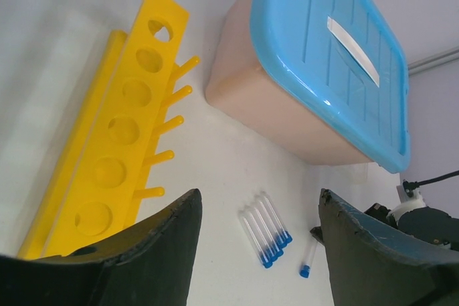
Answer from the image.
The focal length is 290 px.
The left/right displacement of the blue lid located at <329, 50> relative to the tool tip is 7.7 centimeters right.
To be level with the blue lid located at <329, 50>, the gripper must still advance 22.1 centimeters.
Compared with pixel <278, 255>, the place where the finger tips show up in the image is higher.
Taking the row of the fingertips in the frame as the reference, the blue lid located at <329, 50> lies above it.
